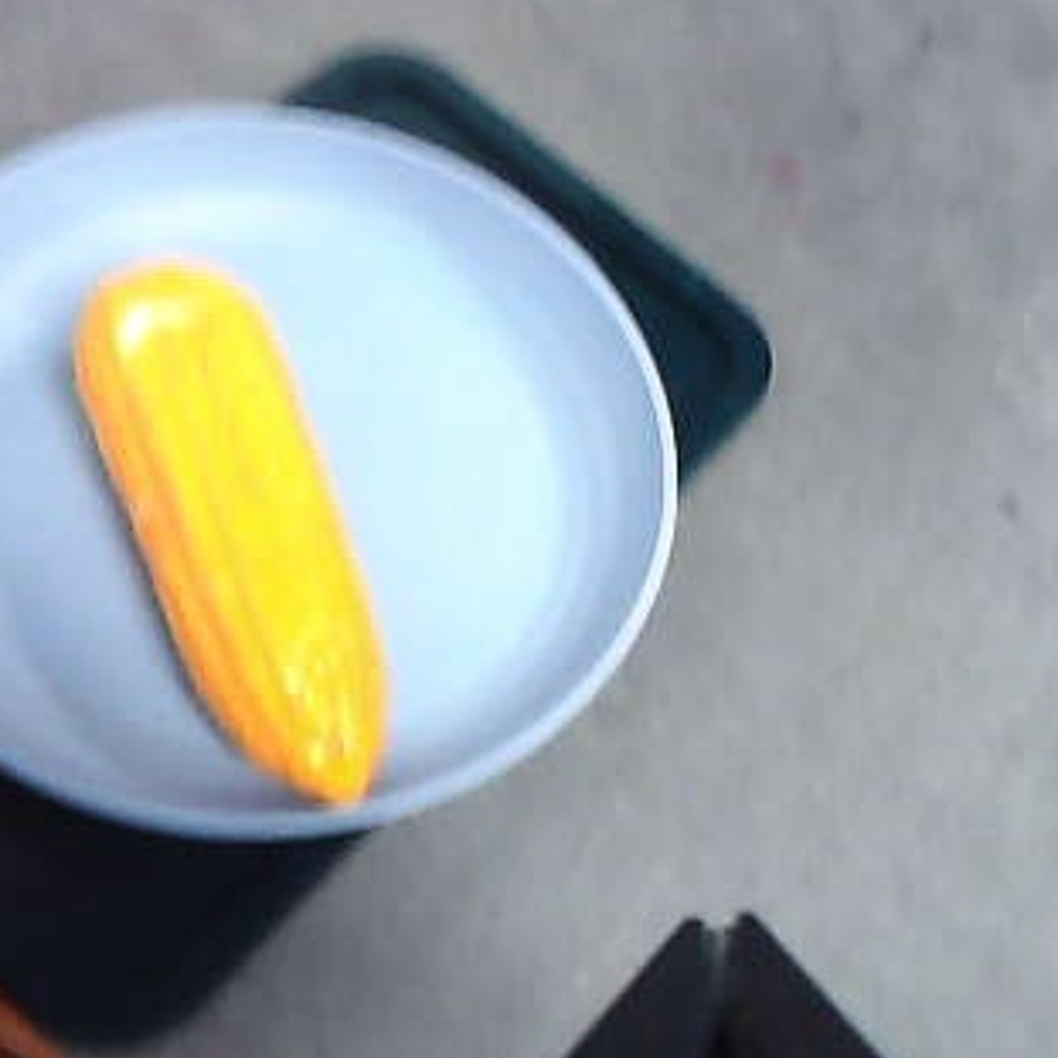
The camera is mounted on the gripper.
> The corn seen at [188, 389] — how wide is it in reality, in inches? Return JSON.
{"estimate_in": 1.9}
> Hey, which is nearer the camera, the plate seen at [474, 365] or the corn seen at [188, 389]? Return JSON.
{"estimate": "corn"}
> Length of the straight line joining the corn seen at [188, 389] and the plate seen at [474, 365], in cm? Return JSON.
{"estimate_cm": 9.0}
